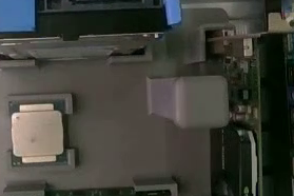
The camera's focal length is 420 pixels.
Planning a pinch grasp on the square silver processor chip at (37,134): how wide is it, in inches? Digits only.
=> 1.7
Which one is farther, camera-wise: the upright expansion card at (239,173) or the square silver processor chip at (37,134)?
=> square silver processor chip
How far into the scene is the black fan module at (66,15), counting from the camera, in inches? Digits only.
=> 8.7
